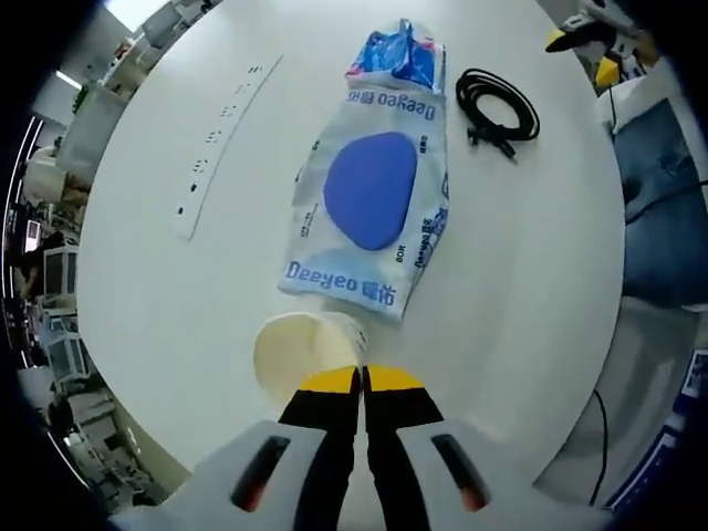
1. Which one is closer up, the pale packet at (371, 205) or the long white power strip at (227, 138)? Use a full sentence.
Looking at the pale packet at (371, 205) and the long white power strip at (227, 138), what sits nearer the lens is the pale packet.
2. Say the depth of the surface at (497, 259). Use a full sentence.
The z-distance from the camera to the surface at (497, 259) is 190mm.
3. What is the depth value of the surface at (418, 164)? Tell me briefly.
The depth of the surface at (418, 164) is 195mm.
4. what depth is the round white table at (531, 288) at
Use a full sentence.
The range from the camera to the round white table at (531, 288) is 185mm.
5. I need to know which is nearer the camera, the surface at (318, 405) or the surface at (529, 318). Use a full sentence.
From the camera's viewpoint, the closer of the surface at (318, 405) and the surface at (529, 318) is the surface at (318, 405).
